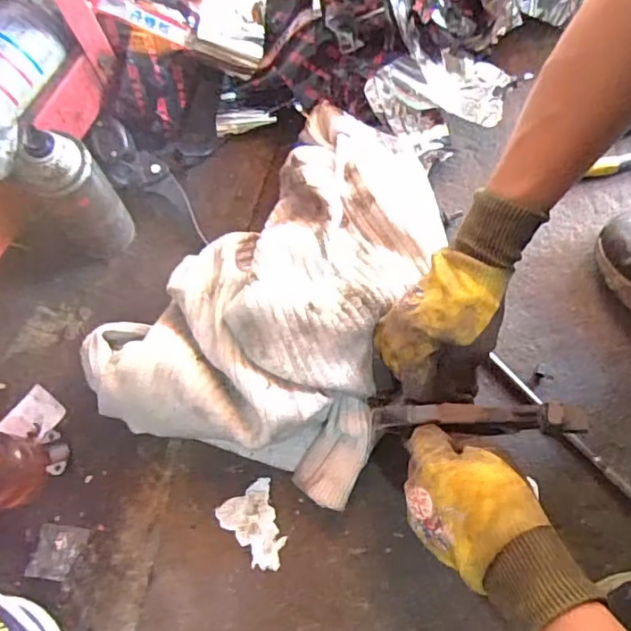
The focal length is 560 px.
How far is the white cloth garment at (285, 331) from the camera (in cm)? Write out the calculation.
Edges: (334, 107), (200, 442)
Physical span ≈ 34.7 cm
Span in pixels = √((334 − 200)² + (442 − 107)²) = 361 px
Distance from the camera = focal length × physical span ÷ span in pixels = 560 × 34.7 ÷ 361 = 53.8 cm
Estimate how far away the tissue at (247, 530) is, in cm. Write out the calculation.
Edges: (228, 499), (278, 570)
Physical span ≈ 8.1 cm
Span in pixels = √((278 − 228)² + (570 − 499)²) = 87 px
Distance from the camera = focal length × physical span ÷ span in pixels = 560 × 8.1 ÷ 87 = 52.1 cm
